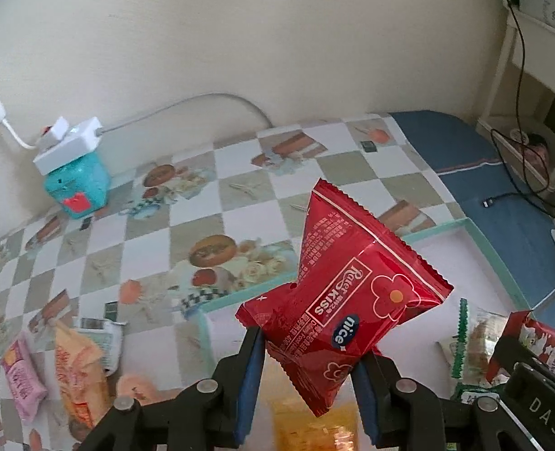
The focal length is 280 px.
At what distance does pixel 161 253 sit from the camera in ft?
0.971

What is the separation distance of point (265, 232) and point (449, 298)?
204mm

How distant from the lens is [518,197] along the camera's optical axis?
12.17 inches

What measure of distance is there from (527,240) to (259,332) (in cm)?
37.2

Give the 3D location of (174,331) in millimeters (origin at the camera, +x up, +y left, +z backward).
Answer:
(-97, 100, -238)

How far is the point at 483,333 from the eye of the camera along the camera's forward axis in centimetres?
16.1

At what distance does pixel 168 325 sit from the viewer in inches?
9.53

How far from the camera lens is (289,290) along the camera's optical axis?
0.109 meters

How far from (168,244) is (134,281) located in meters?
0.058

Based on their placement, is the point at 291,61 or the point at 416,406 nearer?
the point at 416,406

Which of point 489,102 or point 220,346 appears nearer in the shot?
point 220,346

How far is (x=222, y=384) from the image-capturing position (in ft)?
0.246

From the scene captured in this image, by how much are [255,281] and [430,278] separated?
19.0 cm

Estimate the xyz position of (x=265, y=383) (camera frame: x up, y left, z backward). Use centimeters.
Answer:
(-10.4, 1.0, -16.3)

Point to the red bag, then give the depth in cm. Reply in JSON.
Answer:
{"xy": [350, 287], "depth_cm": 9.5}

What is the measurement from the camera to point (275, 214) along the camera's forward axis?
1.031ft

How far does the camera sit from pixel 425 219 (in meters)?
0.290

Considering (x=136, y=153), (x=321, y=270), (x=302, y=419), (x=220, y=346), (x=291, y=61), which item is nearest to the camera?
(x=321, y=270)
